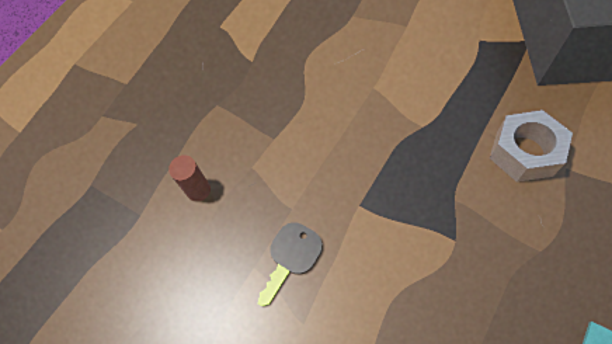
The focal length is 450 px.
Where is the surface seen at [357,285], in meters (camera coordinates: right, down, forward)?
(0.026, 0.059, 0.241)

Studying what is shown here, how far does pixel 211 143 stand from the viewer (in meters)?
0.28

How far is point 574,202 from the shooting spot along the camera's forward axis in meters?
0.25

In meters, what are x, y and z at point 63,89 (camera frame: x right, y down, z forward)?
(-0.176, -0.060, 0.314)

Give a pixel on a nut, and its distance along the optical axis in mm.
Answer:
(538, 134), 262 mm

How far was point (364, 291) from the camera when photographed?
0.24 meters

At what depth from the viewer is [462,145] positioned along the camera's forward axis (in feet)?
0.89

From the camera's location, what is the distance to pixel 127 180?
0.28 metres

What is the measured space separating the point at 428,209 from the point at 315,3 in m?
0.17

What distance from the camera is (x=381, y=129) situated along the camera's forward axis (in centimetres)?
28.0

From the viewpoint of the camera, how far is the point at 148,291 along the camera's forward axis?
0.809 ft

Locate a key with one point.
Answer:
(291, 256)

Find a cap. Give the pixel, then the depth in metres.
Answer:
(190,179), 0.242 metres

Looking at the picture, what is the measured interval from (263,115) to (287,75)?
35mm

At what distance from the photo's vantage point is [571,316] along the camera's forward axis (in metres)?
0.23

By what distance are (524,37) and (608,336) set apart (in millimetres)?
176
